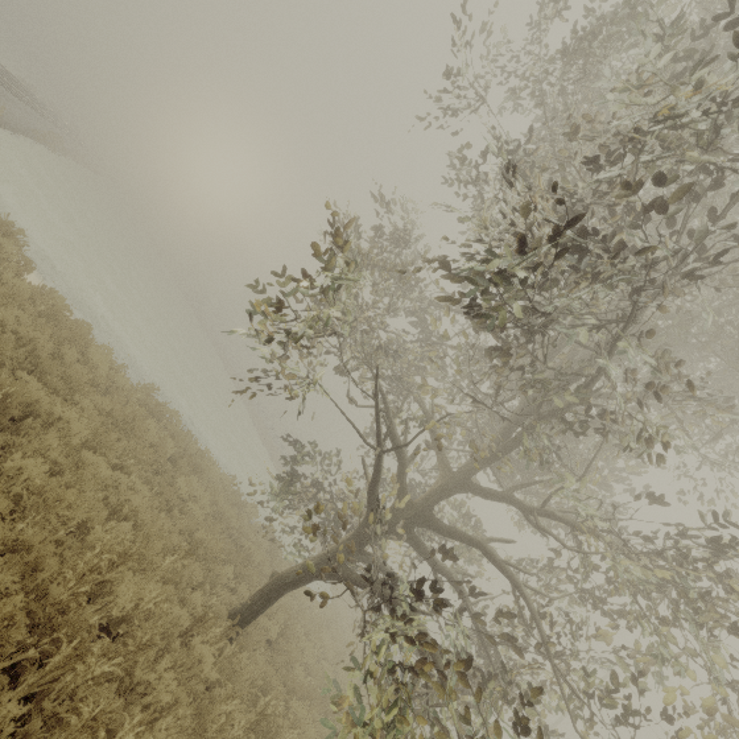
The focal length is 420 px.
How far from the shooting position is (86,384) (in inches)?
334

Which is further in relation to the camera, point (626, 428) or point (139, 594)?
point (626, 428)

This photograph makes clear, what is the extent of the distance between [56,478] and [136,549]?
4.90 feet

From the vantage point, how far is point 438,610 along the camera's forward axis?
13.9 feet

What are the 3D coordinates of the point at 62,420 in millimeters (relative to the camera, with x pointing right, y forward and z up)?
(-4760, 6421, -788)

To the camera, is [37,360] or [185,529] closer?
[37,360]

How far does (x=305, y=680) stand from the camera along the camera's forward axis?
9153 millimetres

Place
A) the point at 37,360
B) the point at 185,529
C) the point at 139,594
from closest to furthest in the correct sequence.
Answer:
the point at 139,594, the point at 37,360, the point at 185,529

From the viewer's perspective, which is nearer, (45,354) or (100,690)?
(100,690)

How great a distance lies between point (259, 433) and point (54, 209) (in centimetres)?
2383

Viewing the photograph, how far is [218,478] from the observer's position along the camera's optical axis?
530 inches

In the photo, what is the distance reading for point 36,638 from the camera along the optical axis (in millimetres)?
3863

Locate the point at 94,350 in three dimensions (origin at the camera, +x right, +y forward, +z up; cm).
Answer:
(-628, 949, 43)

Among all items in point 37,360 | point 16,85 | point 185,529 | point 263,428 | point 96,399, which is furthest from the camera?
point 263,428

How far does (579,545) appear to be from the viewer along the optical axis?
734cm

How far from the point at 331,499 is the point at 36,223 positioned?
14.3 metres

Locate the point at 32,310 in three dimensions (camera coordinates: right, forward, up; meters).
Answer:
(-6.59, 8.12, 1.14)

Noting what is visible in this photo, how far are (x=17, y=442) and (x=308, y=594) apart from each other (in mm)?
4215

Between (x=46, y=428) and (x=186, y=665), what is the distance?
4034 millimetres

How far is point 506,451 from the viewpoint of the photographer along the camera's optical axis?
796 cm

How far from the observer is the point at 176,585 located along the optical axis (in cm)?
725

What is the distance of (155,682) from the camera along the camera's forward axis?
16.4 feet
